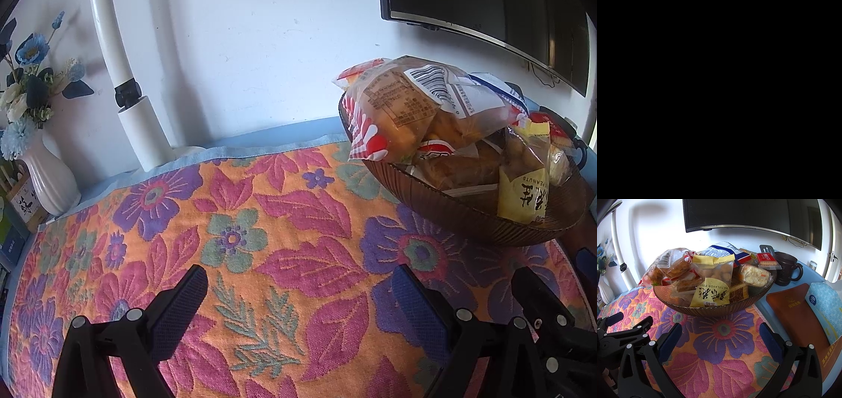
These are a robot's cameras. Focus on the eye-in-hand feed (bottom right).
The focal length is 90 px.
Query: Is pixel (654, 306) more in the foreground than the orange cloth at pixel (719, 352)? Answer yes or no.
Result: No.
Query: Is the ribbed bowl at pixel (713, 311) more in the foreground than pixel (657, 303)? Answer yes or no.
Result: Yes.
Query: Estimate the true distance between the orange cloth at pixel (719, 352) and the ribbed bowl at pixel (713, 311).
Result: 58 mm.
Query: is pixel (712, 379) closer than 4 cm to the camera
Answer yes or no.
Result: No.
